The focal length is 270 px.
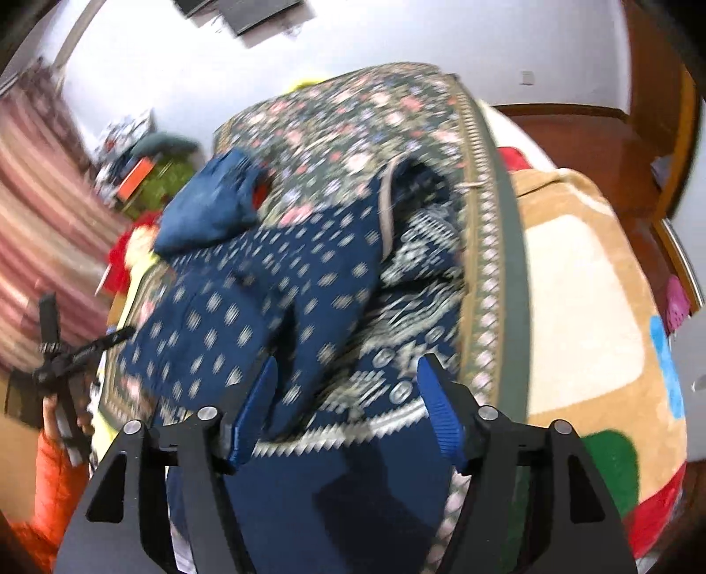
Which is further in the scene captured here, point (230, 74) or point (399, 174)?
point (230, 74)

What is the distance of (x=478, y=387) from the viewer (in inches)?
6.74

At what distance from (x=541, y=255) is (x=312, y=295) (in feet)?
0.713

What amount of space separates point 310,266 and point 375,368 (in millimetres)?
113

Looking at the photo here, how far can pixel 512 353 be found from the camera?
179 mm

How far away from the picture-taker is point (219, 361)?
0.600 ft

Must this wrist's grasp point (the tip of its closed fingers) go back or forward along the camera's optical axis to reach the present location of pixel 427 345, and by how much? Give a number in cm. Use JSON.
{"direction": "forward", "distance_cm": 5.7}

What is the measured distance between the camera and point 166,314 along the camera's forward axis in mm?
204

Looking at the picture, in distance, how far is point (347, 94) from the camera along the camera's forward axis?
57.2 centimetres

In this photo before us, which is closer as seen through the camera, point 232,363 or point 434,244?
point 232,363

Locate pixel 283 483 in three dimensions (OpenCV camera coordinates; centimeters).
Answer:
(-3.8, 11.9, 13.6)

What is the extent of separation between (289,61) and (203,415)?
63.55 inches

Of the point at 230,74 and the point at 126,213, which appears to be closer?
the point at 230,74

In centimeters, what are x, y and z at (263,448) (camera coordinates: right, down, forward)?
(-5.4, 10.4, 15.4)

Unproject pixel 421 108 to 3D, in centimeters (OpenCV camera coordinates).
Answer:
(16.1, -38.7, 46.4)

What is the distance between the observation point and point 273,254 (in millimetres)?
297

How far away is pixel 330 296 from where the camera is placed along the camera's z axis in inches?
8.68

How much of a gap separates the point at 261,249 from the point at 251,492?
0.263m

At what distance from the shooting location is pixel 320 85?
672 millimetres

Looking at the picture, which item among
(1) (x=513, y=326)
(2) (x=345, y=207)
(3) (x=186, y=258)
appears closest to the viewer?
(1) (x=513, y=326)

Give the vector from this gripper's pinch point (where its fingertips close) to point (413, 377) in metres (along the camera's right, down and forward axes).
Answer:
(0.044, 0.020, 0.040)

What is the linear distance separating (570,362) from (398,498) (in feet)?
0.525

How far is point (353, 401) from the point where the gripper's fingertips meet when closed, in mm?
52

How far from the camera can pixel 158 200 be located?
1.332 meters

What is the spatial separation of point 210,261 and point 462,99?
60.4cm

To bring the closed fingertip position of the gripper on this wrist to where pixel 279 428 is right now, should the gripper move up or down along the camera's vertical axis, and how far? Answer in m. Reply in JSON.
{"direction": "down", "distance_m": 0.051}

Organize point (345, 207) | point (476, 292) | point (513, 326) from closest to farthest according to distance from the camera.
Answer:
point (513, 326) < point (476, 292) < point (345, 207)
